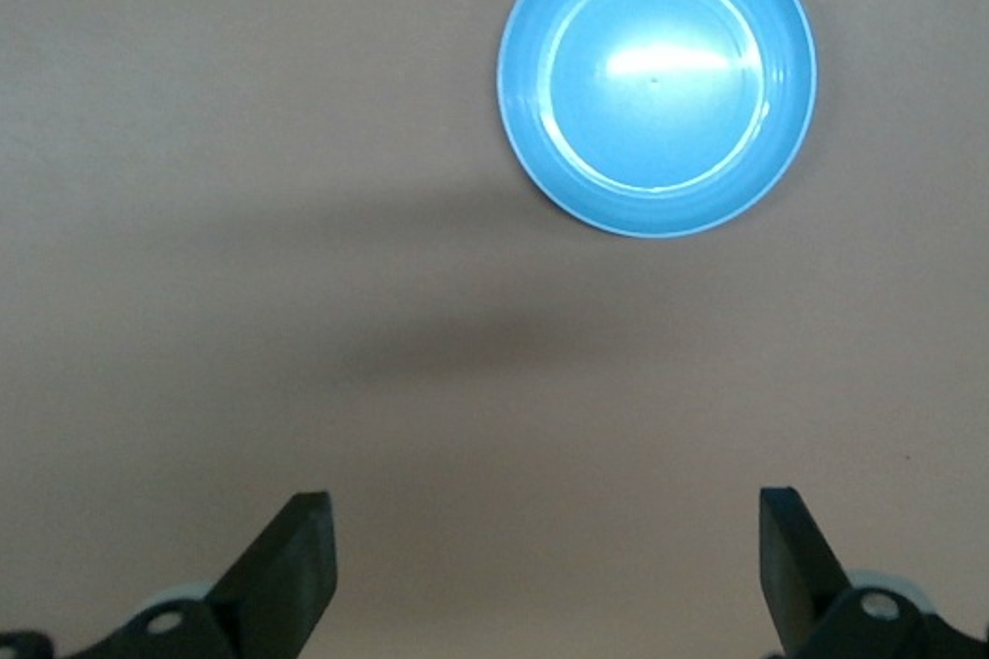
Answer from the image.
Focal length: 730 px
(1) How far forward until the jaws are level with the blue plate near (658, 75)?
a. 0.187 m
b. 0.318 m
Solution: b
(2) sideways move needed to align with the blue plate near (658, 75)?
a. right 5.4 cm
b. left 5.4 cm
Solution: a
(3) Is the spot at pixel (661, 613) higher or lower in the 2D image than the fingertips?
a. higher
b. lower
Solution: b
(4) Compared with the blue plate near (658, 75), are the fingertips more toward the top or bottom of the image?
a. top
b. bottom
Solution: b
